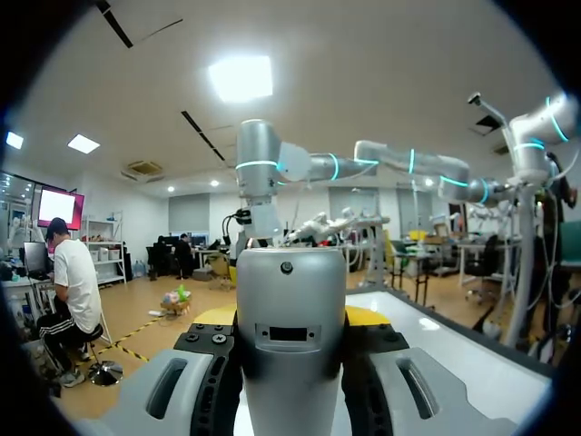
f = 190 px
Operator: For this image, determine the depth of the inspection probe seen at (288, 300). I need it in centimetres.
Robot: Approx. 7.1 cm.
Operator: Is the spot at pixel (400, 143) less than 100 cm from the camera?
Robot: No.
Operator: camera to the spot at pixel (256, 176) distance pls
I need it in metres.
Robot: Approx. 0.413 m.
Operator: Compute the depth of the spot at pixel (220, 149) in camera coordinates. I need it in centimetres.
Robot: Approx. 307.0 cm.
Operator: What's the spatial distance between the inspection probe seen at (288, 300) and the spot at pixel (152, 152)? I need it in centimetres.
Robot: Approx. 381.3 cm.
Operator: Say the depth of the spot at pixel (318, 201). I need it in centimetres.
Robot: Approx. 529.1 cm.
